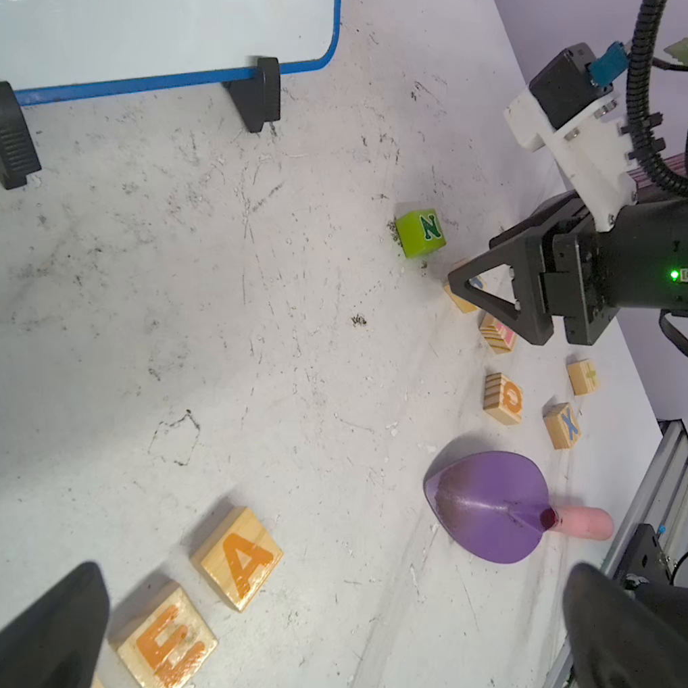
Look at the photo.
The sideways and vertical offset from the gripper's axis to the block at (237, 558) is 4.7 centimetres to the left and 8.9 centimetres down.
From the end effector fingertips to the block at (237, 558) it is 12.6 centimetres.
